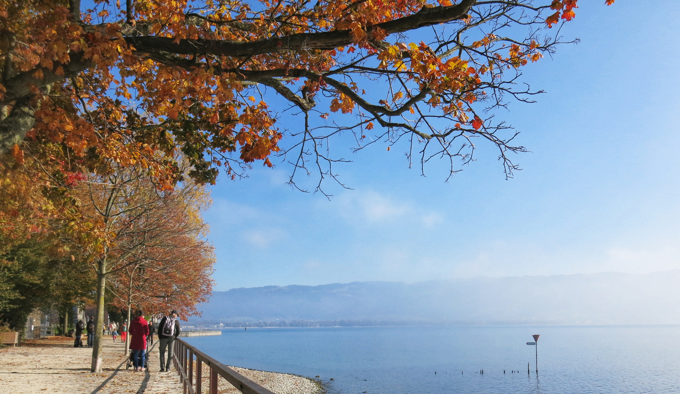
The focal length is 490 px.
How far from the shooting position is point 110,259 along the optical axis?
19734 mm

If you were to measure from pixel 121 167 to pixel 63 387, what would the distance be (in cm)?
546

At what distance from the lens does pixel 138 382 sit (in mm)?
12484

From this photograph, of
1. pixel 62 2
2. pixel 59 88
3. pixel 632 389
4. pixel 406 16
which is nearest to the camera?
pixel 406 16

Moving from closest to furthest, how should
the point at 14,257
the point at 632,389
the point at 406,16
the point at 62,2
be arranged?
the point at 406,16
the point at 62,2
the point at 14,257
the point at 632,389

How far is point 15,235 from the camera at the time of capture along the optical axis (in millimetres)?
16625

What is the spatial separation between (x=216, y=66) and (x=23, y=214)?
8488 millimetres

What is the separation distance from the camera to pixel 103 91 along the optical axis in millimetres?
8922

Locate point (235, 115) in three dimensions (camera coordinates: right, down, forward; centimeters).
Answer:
(-171, -134, 795)

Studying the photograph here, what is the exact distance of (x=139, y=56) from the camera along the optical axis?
5.54 metres

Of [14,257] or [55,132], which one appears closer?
[55,132]

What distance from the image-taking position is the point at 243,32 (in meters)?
7.44

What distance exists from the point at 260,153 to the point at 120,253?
54.6 ft

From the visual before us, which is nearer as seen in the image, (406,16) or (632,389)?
(406,16)

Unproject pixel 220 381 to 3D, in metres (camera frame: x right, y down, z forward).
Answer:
(-1.44, 2.23, 5.88)

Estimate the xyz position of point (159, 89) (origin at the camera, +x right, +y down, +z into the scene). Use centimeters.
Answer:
(-225, -134, 605)

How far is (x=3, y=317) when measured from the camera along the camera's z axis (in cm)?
3178

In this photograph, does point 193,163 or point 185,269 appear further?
point 185,269

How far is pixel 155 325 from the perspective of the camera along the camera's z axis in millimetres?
43844

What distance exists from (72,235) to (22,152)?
3.62 meters

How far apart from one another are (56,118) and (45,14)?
1.22 meters

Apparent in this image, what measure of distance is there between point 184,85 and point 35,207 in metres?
6.49

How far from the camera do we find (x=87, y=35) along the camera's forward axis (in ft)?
16.4
